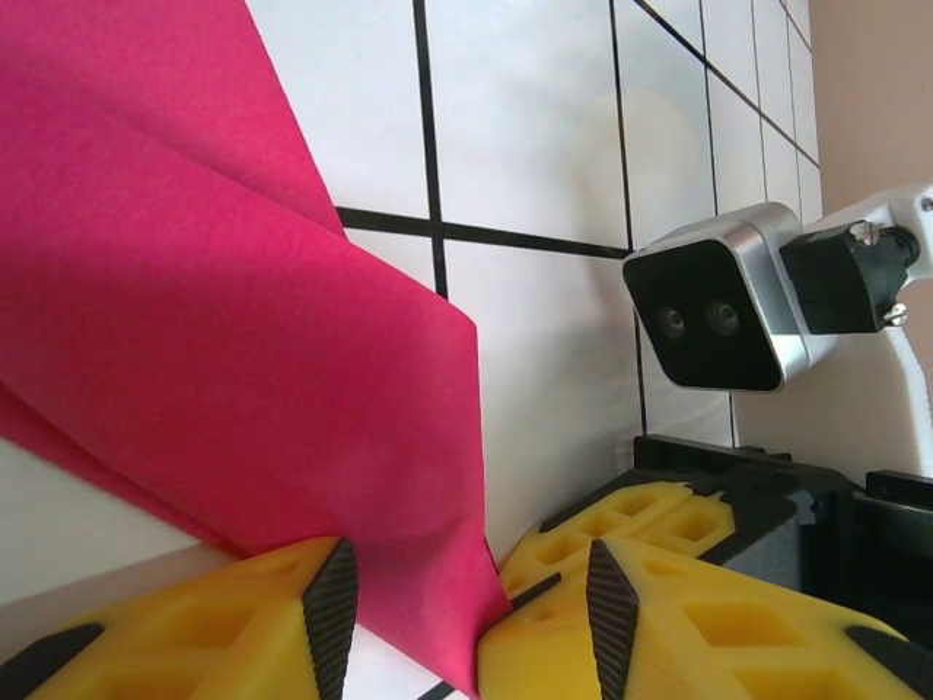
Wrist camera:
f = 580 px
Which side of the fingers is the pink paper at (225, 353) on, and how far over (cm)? left by 3.8 centimetres
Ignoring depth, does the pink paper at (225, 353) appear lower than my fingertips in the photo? no
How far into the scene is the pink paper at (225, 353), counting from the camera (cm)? 8.7 centimetres
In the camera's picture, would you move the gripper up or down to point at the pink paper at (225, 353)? up
